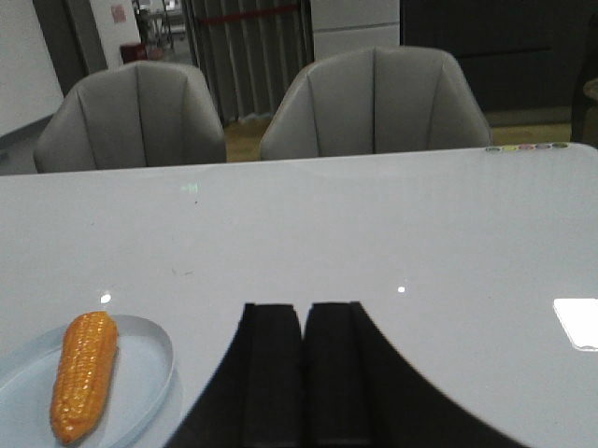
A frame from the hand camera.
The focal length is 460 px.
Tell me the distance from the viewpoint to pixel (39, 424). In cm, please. about 38.5 cm
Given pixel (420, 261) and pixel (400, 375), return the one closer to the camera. pixel (400, 375)
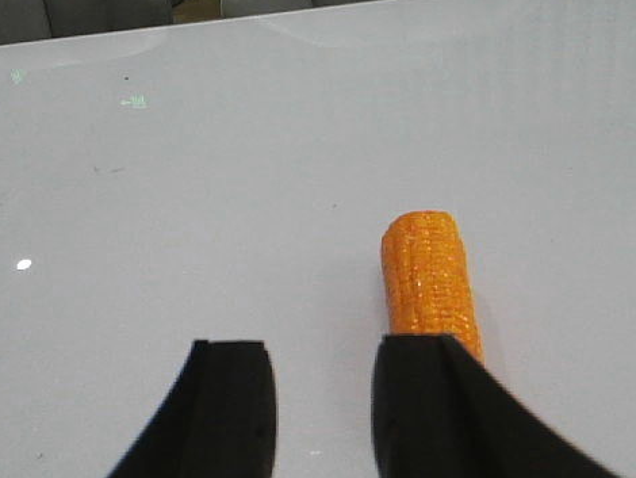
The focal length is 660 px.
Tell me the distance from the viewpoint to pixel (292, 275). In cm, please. about 39.9 cm
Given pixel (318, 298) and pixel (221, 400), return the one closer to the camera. pixel (221, 400)
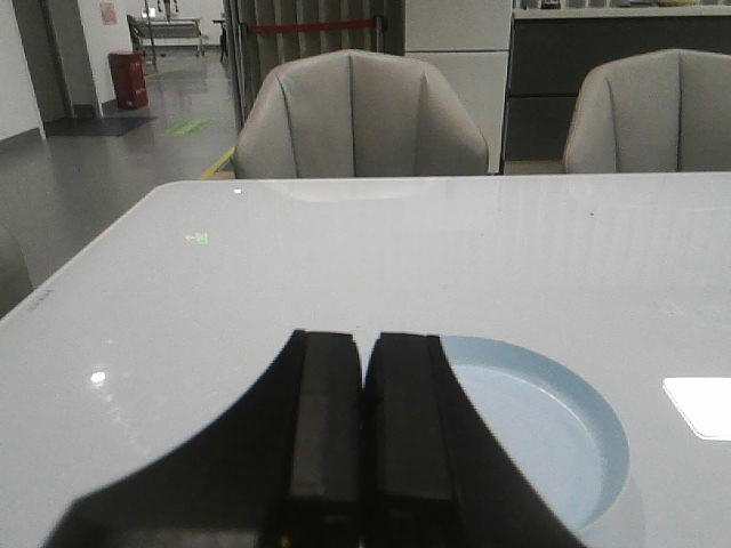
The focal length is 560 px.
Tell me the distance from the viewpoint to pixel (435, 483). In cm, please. about 7.2 cm
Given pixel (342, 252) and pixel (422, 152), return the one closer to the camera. pixel (342, 252)
